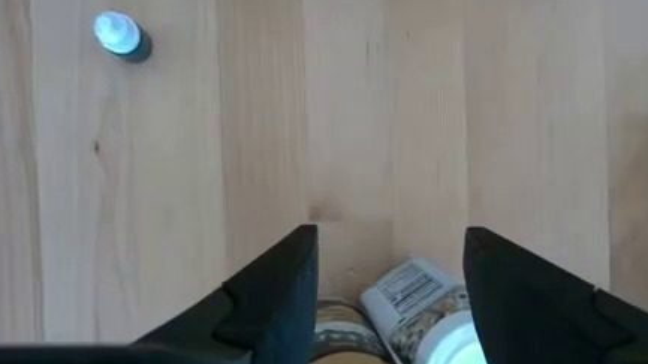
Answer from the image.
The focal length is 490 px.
What's the distance from my viewpoint to the surface at (32, 190)?
A) 137 mm
B) 261 mm
C) 500 mm
=> B) 261 mm
How far from the camera would you say the surface at (54, 71) is?
A) 259 mm
B) 124 mm
C) 1136 mm
D) 543 mm
=> A) 259 mm
dist the surface at (139, 310) to the surface at (386, 252)?
A) 65 mm
B) 31 mm
C) 14 mm
D) 139 mm
=> D) 139 mm
Give me the range from the camera to the surface at (485, 223).
A) 201 mm
B) 288 mm
=> B) 288 mm
What's the distance from my viewpoint to the surface at (386, 252)?
A) 282 mm
B) 134 mm
=> A) 282 mm
